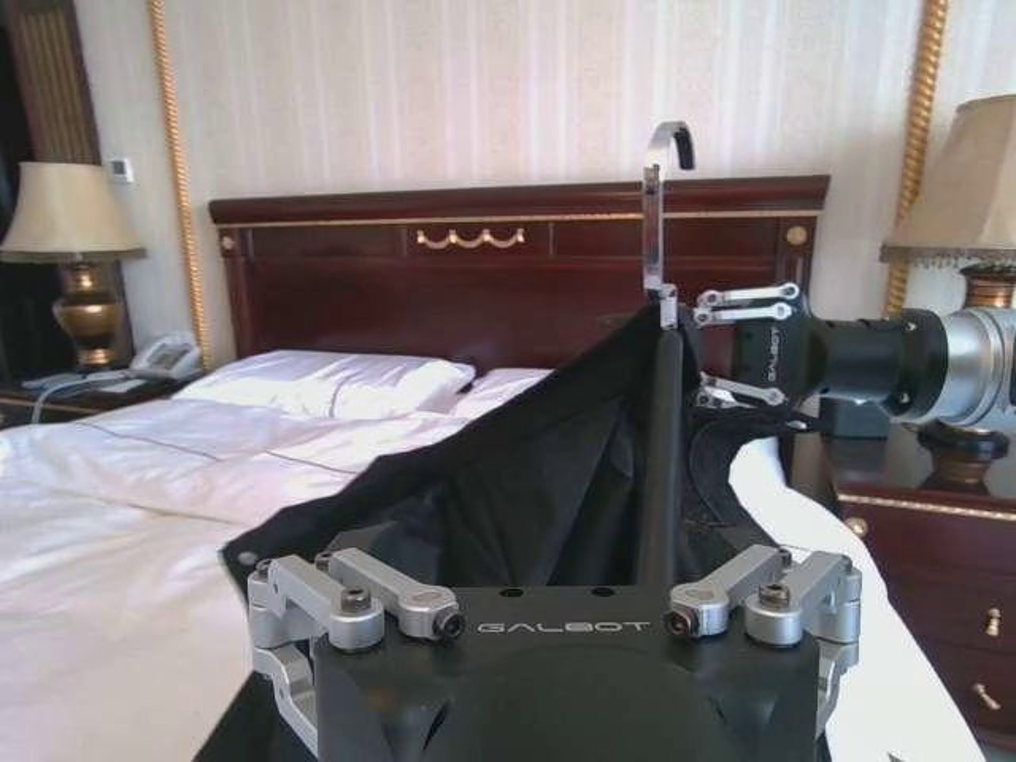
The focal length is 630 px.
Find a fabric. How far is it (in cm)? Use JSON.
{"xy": [326, 384], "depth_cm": 179.7}
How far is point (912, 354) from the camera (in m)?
0.399
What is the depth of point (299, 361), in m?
2.024
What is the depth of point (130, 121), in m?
2.295
